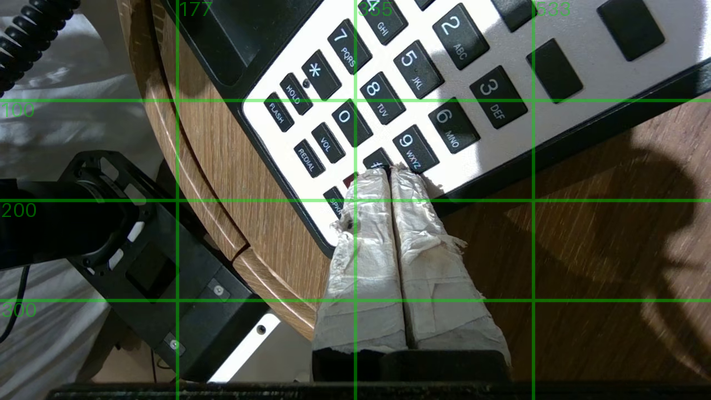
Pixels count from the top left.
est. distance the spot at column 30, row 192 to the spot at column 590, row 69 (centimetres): 46.9
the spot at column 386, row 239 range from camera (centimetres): 9.5
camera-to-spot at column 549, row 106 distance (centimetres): 10.0
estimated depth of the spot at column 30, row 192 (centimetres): 35.4
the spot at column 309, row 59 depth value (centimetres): 12.9
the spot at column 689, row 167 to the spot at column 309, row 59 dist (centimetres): 13.9
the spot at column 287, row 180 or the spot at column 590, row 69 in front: spot at column 590, row 69
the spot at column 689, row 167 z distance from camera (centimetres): 12.3
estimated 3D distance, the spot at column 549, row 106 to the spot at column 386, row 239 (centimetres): 5.9
